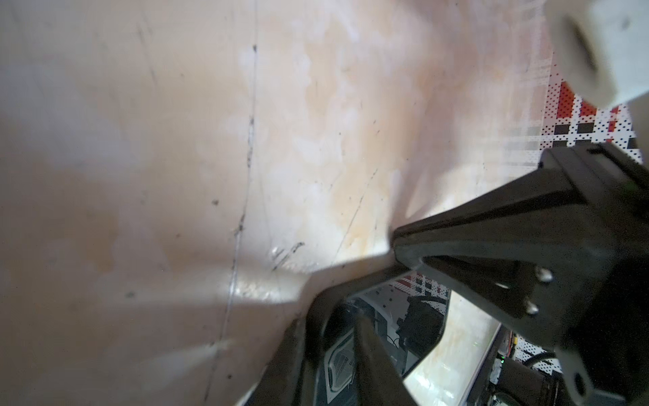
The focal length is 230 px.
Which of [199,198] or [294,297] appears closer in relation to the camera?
[199,198]

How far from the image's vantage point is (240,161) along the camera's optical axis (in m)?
0.072

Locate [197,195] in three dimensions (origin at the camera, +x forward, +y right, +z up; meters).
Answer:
(0.066, -0.038, 0.001)

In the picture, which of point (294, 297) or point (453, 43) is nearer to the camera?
point (294, 297)

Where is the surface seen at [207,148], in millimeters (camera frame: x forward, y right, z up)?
(65, -35, 14)

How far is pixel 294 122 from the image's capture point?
3.22 inches

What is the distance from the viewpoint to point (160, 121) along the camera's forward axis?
0.057 meters

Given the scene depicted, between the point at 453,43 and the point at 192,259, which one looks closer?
the point at 192,259

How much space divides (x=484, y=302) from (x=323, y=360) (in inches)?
3.37

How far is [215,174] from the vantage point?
68 mm

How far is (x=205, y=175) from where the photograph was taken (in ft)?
0.216

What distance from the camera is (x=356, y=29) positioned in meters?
0.095

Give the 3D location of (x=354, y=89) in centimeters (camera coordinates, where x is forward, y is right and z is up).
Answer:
(9.8, 1.1, 4.5)

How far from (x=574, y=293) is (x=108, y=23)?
0.543 feet

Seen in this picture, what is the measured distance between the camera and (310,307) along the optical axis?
10.1cm

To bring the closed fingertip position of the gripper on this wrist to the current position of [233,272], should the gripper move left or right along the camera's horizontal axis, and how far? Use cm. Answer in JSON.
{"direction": "left", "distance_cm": 3.1}

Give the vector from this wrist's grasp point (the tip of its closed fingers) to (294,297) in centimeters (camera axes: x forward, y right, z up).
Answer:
(0.0, -1.3, 1.4)

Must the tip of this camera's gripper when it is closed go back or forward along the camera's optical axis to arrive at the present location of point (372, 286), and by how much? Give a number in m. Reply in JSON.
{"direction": "forward", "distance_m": 0.020}

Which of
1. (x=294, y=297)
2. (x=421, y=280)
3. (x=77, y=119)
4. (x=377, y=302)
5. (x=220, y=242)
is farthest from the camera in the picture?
(x=421, y=280)

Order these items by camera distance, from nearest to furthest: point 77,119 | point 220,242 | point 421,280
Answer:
point 77,119
point 220,242
point 421,280

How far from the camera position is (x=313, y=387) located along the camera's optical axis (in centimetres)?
9.3

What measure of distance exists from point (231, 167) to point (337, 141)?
1.76 inches

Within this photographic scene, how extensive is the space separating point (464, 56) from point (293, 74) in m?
0.154

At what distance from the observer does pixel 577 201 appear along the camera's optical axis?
0.098 metres

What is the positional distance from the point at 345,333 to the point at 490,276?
0.084m

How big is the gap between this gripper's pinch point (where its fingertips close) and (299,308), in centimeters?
1.4

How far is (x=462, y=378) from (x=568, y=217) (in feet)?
0.993
